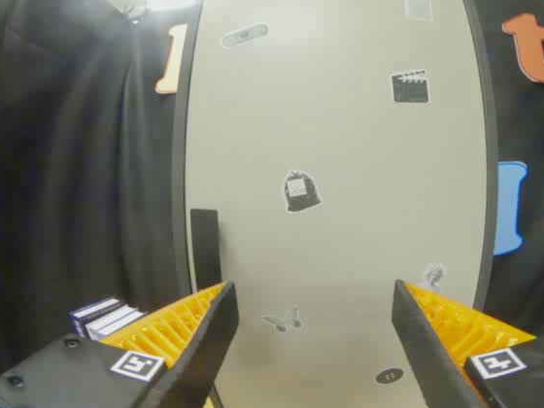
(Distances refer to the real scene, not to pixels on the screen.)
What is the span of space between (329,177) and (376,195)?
0.180ft

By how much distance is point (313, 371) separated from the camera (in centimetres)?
36.1

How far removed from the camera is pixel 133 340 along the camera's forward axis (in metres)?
0.099

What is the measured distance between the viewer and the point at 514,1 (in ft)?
1.898

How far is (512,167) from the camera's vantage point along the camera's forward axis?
27.37 inches

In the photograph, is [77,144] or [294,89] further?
[77,144]

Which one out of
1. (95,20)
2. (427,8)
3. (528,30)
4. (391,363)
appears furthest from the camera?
(95,20)

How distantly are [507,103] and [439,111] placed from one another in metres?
0.625

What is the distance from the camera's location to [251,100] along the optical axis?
33.4cm

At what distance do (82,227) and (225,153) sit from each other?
844 millimetres

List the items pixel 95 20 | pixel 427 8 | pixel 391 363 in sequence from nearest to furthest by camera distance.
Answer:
pixel 427 8 < pixel 391 363 < pixel 95 20

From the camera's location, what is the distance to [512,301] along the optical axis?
0.754 meters

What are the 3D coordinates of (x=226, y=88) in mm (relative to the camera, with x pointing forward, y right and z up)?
(338, -55, 147)

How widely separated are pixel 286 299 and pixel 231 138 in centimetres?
21.6

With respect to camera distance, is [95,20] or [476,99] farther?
[95,20]

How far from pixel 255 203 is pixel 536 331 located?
44.33 inches

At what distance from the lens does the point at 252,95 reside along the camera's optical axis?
334 millimetres

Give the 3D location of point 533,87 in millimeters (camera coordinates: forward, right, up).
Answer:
(625, 746, 360)

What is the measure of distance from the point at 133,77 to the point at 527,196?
1.424 m

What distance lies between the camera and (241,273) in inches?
14.03

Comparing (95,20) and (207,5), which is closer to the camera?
(207,5)

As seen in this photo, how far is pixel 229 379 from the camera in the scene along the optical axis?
375mm

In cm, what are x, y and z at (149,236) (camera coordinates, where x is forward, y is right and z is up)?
(104.4, -42.5, -13.9)
